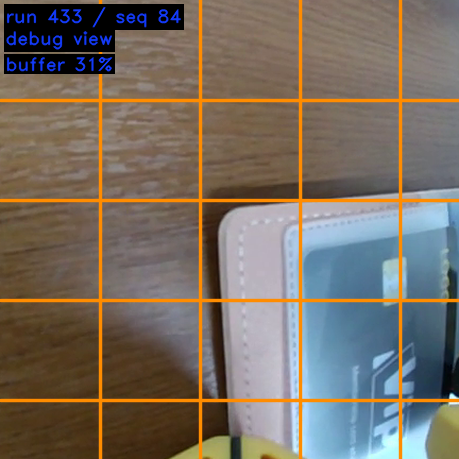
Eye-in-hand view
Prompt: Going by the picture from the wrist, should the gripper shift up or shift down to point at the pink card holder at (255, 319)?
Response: up

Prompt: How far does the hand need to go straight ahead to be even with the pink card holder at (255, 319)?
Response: 1.1 cm

